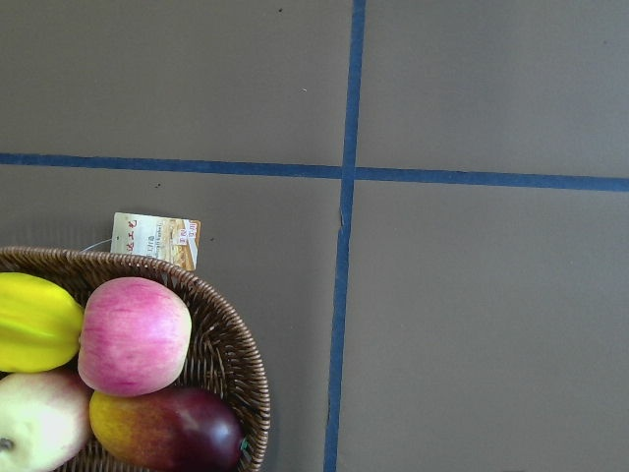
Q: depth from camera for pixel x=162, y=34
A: 15.0 inches.
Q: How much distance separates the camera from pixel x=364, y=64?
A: Somewhere near 14.2 inches.
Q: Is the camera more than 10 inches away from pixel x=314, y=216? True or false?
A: True.
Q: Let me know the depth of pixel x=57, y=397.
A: I'd estimate 12.8 inches.
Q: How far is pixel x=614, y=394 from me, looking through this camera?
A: I'd say 13.5 inches.
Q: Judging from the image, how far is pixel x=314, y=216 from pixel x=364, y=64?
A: Roughly 5.0 inches in a straight line.
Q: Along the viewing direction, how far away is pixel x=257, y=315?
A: 14.7 inches, roughly.
